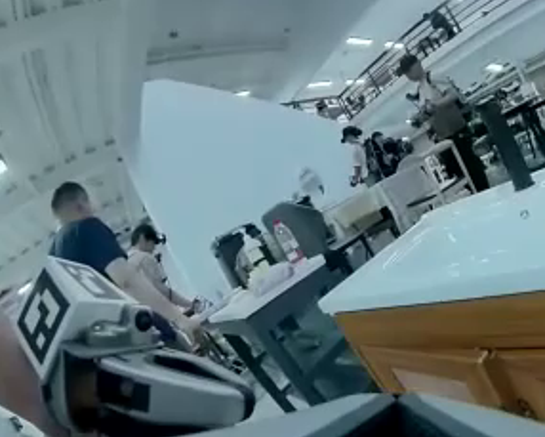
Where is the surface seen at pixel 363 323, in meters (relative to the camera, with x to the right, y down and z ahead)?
(0.137, 0.169, 0.430)

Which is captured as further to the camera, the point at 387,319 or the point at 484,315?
the point at 387,319

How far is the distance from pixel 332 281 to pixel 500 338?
983mm

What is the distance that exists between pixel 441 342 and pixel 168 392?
309 millimetres

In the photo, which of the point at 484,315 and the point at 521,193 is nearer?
the point at 484,315

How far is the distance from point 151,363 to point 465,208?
0.60m

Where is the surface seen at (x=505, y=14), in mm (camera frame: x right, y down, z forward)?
(3712, -4030, 3599)

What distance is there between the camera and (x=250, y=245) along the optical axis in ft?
5.17

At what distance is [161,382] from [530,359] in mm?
335

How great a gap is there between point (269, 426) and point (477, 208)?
56.8 cm

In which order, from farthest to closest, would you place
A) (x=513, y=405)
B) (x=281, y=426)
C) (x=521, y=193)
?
(x=521, y=193) > (x=513, y=405) > (x=281, y=426)

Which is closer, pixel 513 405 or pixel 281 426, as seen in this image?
pixel 281 426

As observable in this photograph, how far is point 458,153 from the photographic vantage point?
1750 mm

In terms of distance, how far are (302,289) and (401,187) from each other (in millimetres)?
1362

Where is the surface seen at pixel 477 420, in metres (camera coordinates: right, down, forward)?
(0.055, 0.061, 0.057)

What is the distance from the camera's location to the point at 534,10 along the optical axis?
10.352 ft

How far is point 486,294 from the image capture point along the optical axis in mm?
221

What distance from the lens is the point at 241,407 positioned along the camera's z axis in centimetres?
17.2

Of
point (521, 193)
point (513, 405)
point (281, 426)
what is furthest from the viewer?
point (521, 193)

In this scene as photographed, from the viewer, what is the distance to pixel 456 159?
1767 millimetres

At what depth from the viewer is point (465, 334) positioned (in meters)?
0.26

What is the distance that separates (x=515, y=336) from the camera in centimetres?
20.4

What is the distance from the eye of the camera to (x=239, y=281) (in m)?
3.30
